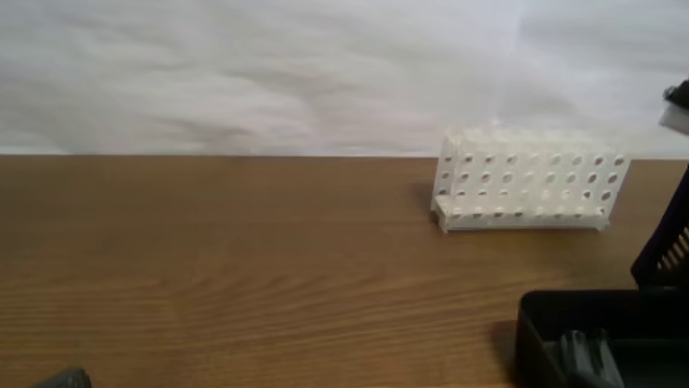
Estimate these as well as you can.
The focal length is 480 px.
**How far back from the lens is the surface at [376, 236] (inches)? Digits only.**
18.6

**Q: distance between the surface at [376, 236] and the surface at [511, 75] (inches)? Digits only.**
11.8

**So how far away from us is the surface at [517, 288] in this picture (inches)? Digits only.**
16.2

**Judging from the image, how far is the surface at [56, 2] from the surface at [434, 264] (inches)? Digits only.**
19.3

